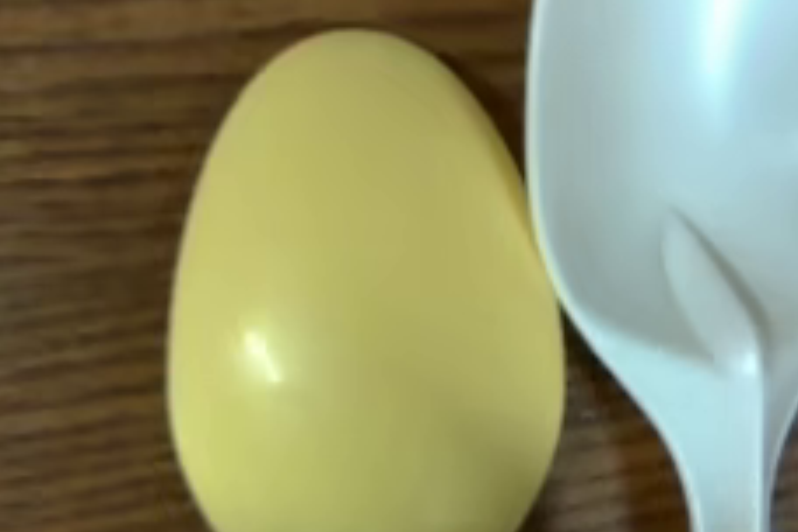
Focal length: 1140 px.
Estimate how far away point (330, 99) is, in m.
0.098
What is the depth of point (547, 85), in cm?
9.5
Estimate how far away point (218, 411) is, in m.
0.096
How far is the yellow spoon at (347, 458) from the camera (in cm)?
9.7
